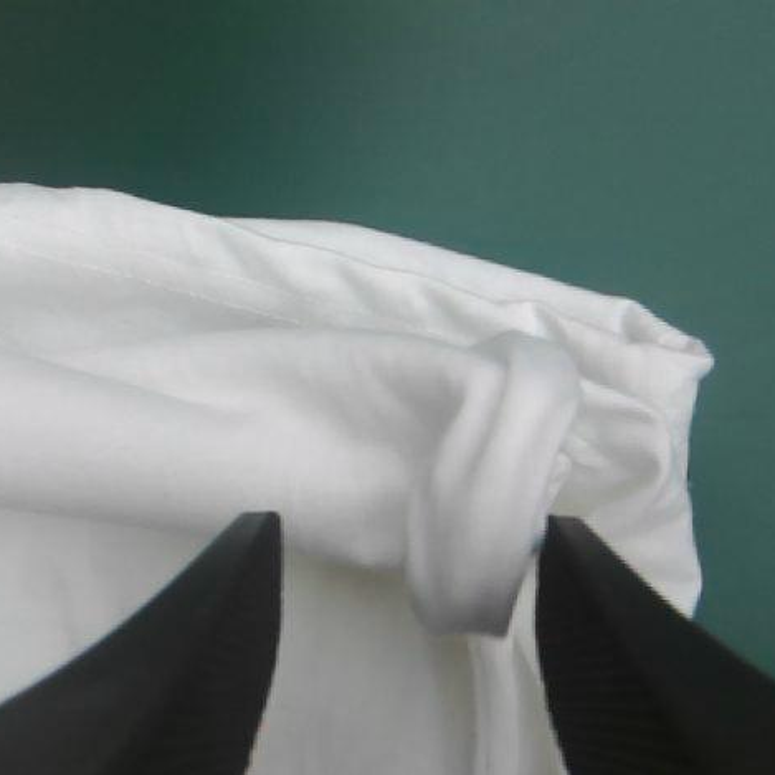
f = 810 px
fingertip plane to the white fabric at (113,372) (centimetres): 5
L/R of the white fabric at (113,372) w.r.t. gripper: left
the white fabric at (113,372) height off gripper centerline, wrist view (centimetres; positive means up): 1
